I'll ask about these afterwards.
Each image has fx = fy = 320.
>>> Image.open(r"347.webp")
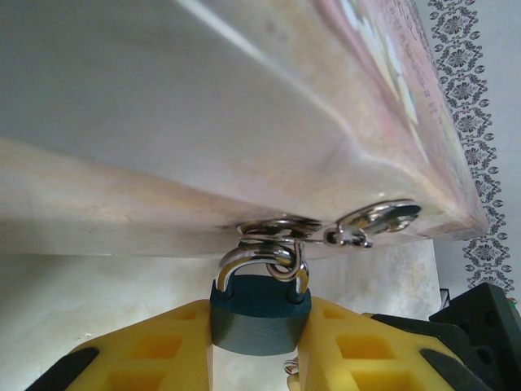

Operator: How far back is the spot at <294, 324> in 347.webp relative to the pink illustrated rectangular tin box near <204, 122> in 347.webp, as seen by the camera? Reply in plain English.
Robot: From the viewpoint, the spot at <294, 324> in 347.webp is farther than the pink illustrated rectangular tin box near <204, 122> in 347.webp by approximately 1.5 inches.
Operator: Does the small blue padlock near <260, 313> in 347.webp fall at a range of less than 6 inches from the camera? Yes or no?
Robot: yes
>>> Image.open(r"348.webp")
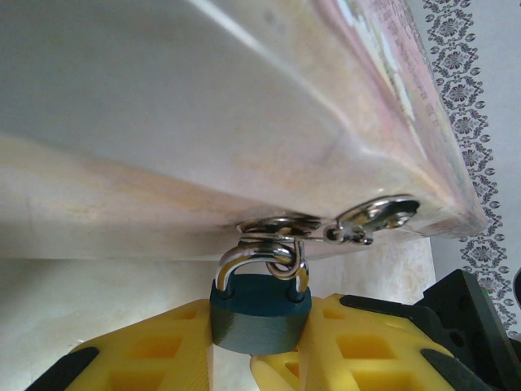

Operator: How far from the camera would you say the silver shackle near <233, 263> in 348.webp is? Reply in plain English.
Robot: The camera sees the silver shackle near <233, 263> in 348.webp at a depth of 2.9 inches.
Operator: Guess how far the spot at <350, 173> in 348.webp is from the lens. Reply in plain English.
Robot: Relative to the camera, the spot at <350, 173> in 348.webp sits at a depth of 2.2 inches.
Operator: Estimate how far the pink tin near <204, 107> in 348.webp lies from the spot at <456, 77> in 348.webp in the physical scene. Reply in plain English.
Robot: The real-world distance between the spot at <456, 77> in 348.webp and the pink tin near <204, 107> in 348.webp is approximately 26.9 inches.
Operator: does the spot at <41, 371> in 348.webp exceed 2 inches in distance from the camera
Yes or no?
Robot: yes
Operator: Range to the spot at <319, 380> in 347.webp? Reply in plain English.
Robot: The estimated depth of the spot at <319, 380> in 347.webp from the camera is 2.5 inches.
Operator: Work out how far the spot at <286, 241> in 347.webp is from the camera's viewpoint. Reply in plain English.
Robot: From where the picture was taken, the spot at <286, 241> in 347.webp is about 2.8 inches away.
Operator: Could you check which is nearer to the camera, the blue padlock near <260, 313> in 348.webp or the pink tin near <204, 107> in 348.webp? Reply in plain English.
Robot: Out of the blue padlock near <260, 313> in 348.webp and the pink tin near <204, 107> in 348.webp, closest to the camera is the pink tin.
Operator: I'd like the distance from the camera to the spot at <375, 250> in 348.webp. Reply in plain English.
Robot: The estimated depth of the spot at <375, 250> in 348.webp from the camera is 13.8 inches.
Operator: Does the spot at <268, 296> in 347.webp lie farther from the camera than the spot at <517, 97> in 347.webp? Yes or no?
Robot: no
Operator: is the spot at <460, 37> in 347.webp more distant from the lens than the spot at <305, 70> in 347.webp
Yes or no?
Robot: yes
